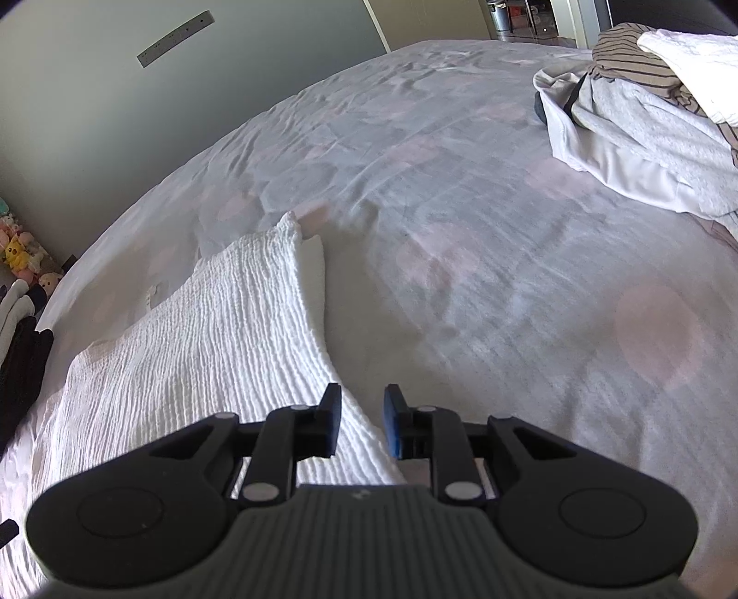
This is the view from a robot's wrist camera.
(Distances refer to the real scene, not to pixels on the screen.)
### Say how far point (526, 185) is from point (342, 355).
approx. 226 mm

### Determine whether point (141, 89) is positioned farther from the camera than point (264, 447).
yes

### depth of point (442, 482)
approx. 60 mm

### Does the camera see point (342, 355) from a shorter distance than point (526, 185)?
yes

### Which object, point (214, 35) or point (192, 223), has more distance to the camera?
point (214, 35)

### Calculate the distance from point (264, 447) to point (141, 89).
approx. 2028 mm

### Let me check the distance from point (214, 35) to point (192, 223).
approx. 1508 mm

